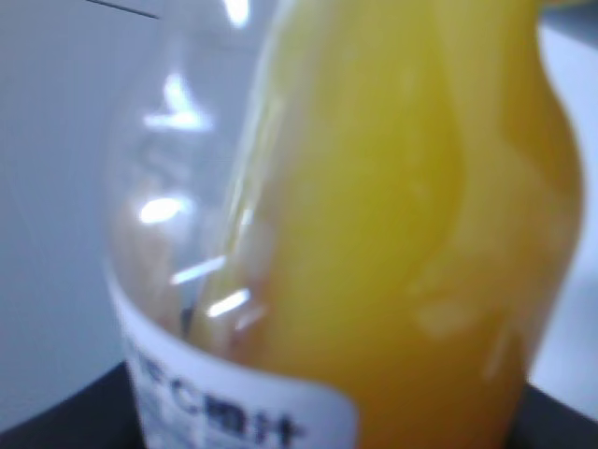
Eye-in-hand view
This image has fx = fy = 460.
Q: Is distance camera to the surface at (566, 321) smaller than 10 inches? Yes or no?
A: yes
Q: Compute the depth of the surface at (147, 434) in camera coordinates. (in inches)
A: 2.8 inches
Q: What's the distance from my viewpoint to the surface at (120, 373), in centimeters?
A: 8.2 centimeters
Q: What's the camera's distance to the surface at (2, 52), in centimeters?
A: 34.2 centimeters
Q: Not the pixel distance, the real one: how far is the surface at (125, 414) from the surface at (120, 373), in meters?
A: 0.015 meters
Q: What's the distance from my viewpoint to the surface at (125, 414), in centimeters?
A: 6.9 centimeters
